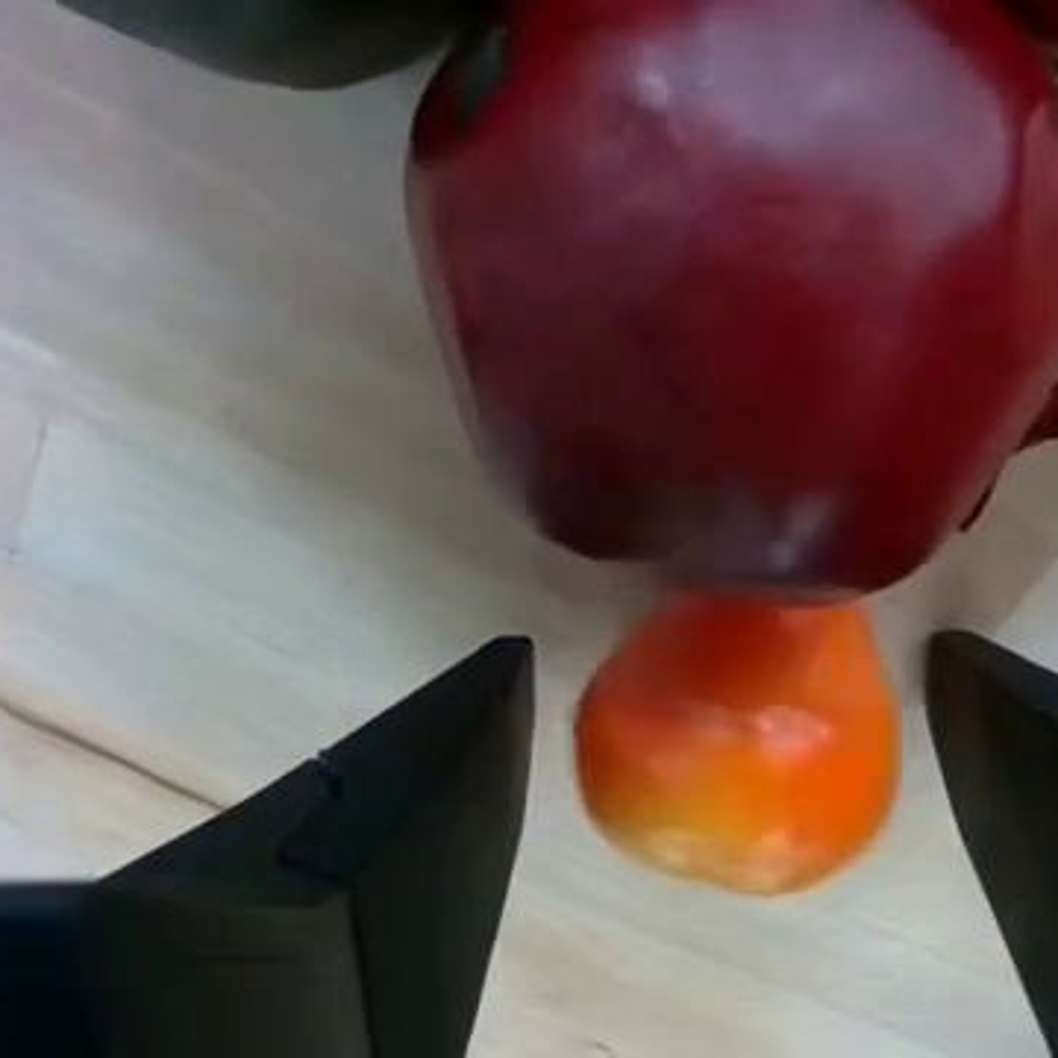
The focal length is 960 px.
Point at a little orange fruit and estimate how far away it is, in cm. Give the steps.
Pixel: (739, 745)
Edges: (574, 743), (897, 743)
Size in pixels = 897 - 574 = 323 px
Actual size ≈ 3.4 cm
Distance from the camera = focal length × actual size / size in pixels = 960 × 3.4 / 323 = 10.1 cm
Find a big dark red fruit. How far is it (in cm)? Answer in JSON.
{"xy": [750, 280], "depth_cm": 5.2}
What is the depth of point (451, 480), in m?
0.101
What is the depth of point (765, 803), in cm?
9.5
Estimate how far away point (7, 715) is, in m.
0.119
